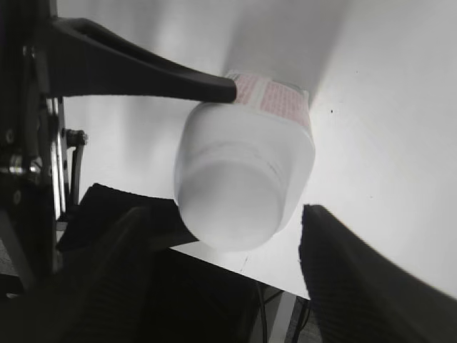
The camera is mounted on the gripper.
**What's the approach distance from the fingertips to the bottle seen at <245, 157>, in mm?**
Approx. 12 millimeters.

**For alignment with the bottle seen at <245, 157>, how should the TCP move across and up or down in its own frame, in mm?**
It's 7 millimeters right and 23 millimeters up.

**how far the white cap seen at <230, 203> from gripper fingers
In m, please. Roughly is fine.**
0.01 meters away.

